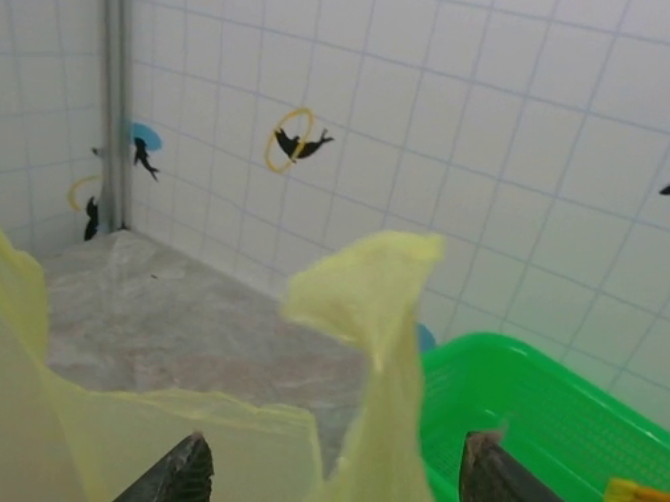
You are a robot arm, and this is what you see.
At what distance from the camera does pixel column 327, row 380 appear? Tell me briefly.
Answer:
Maybe 25.6 inches.
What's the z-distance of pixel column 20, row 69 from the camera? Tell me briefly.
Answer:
28.3 inches, roughly.
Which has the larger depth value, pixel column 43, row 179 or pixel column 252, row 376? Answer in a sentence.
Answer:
Pixel column 43, row 179 is more distant.
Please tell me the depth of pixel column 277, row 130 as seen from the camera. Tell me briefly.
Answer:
About 28.8 inches from the camera.
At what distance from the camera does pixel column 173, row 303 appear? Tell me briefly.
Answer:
Somewhere near 29.0 inches.
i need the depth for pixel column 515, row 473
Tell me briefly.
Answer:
About 3.0 inches from the camera.
